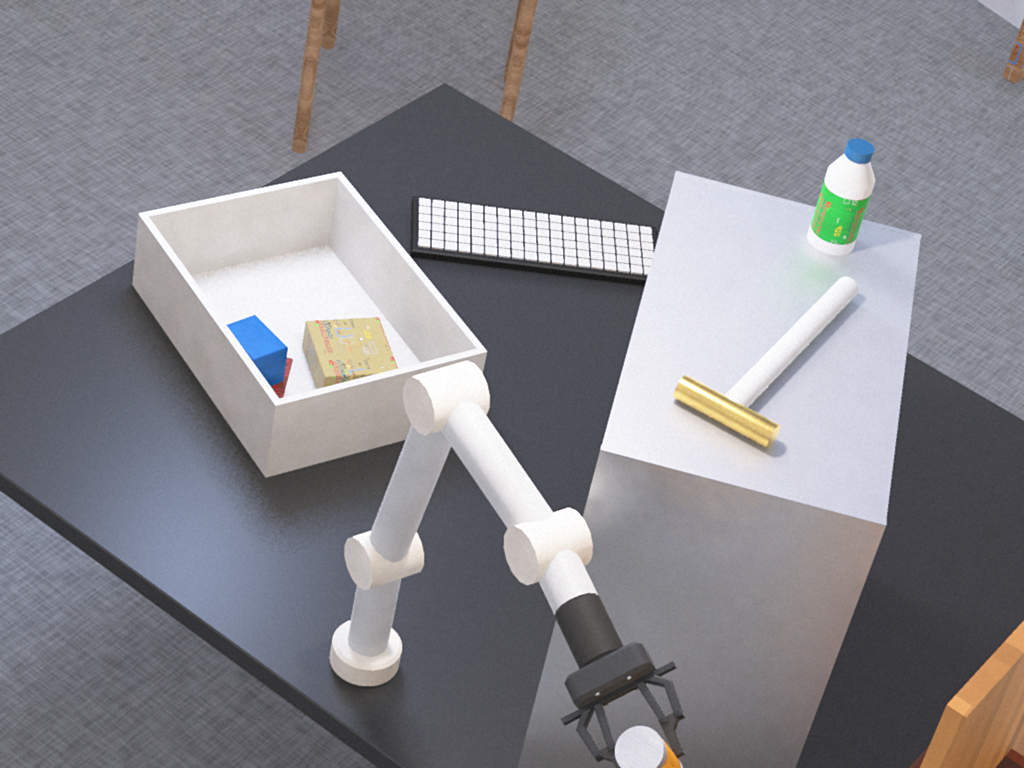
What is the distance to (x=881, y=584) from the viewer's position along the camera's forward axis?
3.02 metres

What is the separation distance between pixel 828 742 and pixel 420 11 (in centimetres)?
264.8

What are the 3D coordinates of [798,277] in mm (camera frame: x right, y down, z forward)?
(314, -117, 2639)

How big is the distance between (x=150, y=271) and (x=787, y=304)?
952mm

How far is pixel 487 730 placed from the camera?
2.73 meters

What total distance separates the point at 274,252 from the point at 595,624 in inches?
44.51

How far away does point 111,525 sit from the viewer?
9.421 ft

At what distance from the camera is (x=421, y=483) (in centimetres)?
252.5

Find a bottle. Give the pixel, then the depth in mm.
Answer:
(843,200), 2634 mm

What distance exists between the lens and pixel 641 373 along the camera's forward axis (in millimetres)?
2466

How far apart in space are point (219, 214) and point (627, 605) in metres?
0.99

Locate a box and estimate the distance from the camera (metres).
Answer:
(346,350), 3.114 metres

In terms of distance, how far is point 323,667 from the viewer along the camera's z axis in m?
2.76

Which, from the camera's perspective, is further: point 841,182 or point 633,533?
point 841,182

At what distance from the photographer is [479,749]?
270.3cm

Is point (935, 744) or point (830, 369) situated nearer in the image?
point (935, 744)

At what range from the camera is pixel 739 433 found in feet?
7.92

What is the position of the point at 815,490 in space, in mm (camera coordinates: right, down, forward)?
(300, 105, 2374)

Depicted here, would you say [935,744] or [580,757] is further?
[580,757]
